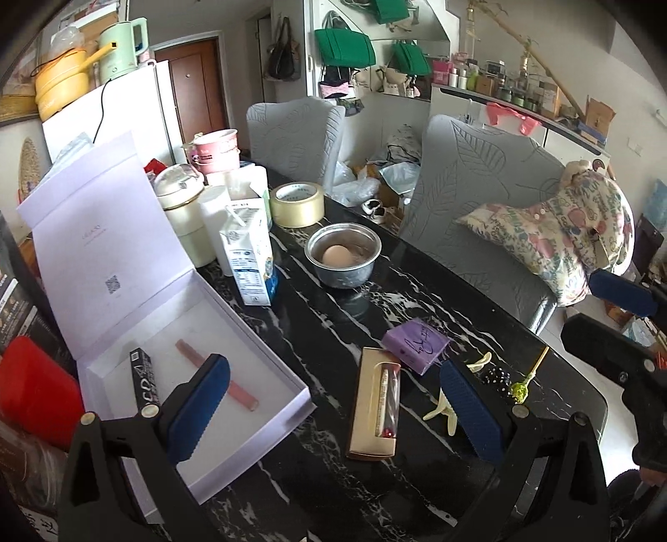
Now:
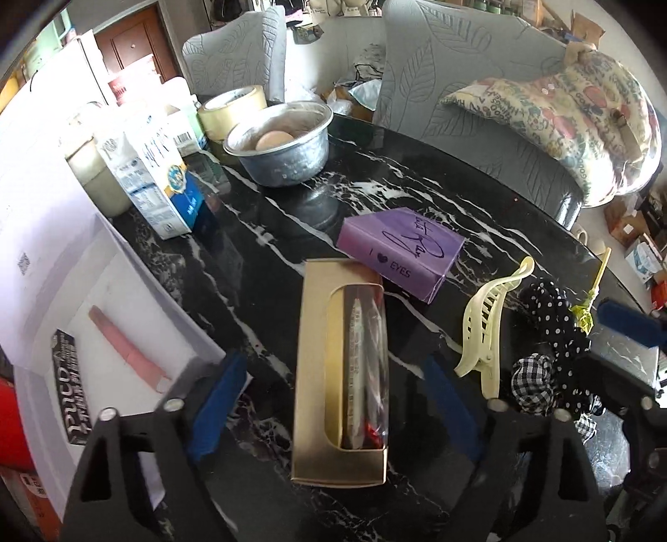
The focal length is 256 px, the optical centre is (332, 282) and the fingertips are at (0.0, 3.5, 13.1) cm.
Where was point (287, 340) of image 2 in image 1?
[339, 388]
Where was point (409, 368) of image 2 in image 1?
[407, 409]
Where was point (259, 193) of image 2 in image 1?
[321, 288]
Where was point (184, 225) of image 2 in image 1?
[267, 300]
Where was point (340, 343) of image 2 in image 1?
[377, 390]
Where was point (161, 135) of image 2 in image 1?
[264, 234]
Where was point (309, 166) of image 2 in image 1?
[360, 279]
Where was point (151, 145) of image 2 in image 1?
[260, 243]
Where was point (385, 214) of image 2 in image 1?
[406, 326]
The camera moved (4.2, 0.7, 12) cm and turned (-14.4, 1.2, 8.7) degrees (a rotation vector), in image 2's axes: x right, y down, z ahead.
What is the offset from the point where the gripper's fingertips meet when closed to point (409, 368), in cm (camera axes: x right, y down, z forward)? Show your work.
Match in image 1: (407, 409)
Lens distortion: too large to triangulate
Depth by eye: about 13.7 cm
Right of the camera: about 4.4 cm
Down from the camera: about 5.0 cm
Offset = (right, down, depth) - fingertips = (4.4, 5.0, 13.7) - (0.0, 3.5, 13.1) = (4.4, 1.5, 0.6) cm
Between the fingers? maybe
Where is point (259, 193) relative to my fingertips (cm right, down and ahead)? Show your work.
Match in image 1: (321, 288)
Lens distortion: too large to triangulate
Depth by eye: about 22.4 cm
Right of the camera: about -6.9 cm
Down from the camera: about -8.3 cm
Offset = (right, down, depth) - fingertips = (-6.9, -8.3, 22.4) - (0.0, 3.5, 13.1) = (-6.9, -11.8, 9.3) cm
Between the fingers? no
